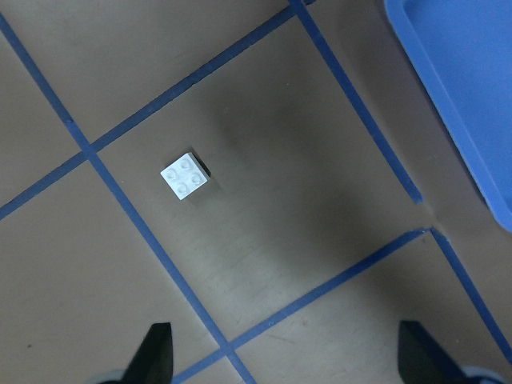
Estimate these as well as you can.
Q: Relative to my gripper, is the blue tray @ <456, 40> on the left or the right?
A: Pretty sure it's right.
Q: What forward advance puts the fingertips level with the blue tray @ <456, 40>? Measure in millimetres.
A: 164 millimetres forward.
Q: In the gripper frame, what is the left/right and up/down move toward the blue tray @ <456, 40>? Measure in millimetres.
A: Move the gripper 149 millimetres right and 166 millimetres up.
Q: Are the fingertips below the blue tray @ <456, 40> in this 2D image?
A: Yes.
